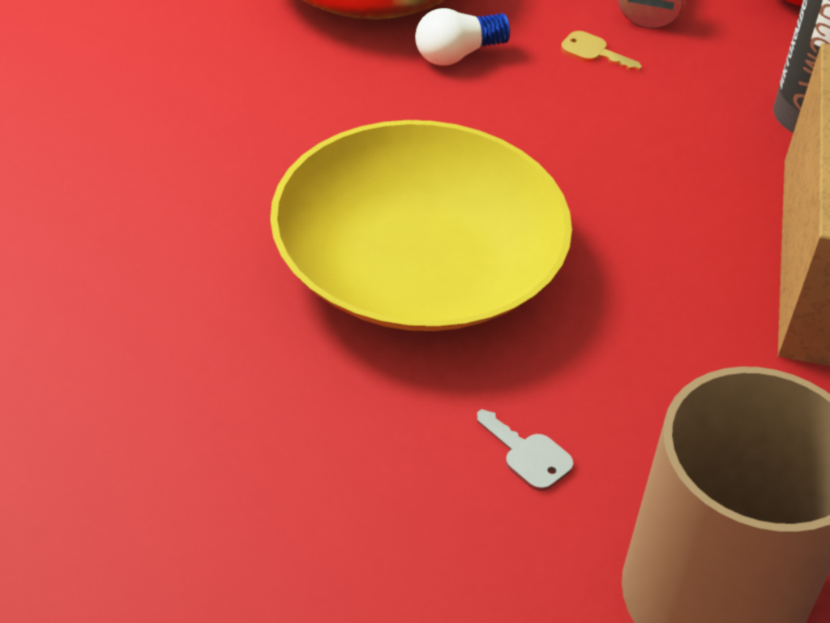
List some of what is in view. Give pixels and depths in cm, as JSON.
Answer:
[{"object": "key", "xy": [593, 50], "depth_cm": 80.7}, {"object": "bowl", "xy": [421, 224], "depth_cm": 70.0}]

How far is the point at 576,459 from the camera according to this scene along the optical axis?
24.02 inches

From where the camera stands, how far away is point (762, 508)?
57.3 cm

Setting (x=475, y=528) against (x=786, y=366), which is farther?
(x=786, y=366)

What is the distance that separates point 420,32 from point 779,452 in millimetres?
337

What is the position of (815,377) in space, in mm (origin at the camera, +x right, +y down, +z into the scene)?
(181, 30, 649)

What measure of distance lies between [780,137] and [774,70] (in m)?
0.059

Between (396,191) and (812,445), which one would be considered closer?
(812,445)

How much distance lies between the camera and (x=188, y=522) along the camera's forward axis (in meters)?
0.578

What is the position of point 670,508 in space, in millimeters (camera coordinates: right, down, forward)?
(89, 68, 501)

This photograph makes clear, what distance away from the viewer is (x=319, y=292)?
62.8 centimetres

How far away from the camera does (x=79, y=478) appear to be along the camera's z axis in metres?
0.590

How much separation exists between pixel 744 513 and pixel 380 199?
9.41 inches

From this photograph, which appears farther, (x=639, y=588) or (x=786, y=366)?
(x=786, y=366)

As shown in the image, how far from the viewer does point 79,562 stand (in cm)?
56.2

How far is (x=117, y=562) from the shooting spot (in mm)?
563

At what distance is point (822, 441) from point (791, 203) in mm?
202

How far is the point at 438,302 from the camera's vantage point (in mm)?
664
